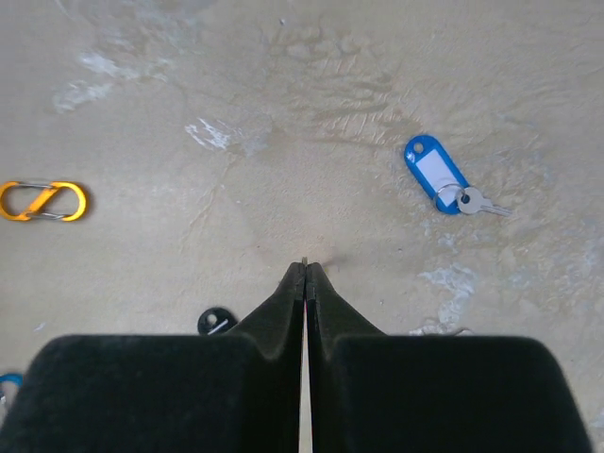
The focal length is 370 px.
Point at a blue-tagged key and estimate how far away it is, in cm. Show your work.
Pixel: (435, 170)
Edge pixels: (412, 139), (457, 202)
Span in the image = √((457 - 412)² + (202 - 139)²) = 77 px
True span ≈ 4.3 cm
Distance from the camera = focal length × true span / span in the image = 370 × 4.3 / 77 = 20.7 cm
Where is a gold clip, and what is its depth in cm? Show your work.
Pixel: (51, 189)
Edge pixels: (43, 184), (43, 218)
Span in the image = 218 - 184 = 34 px
True span ≈ 1.9 cm
Distance from the camera = focal length × true span / span in the image = 370 × 1.9 / 34 = 20.7 cm
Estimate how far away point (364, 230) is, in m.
0.209
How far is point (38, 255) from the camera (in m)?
0.212
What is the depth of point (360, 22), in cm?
19.8
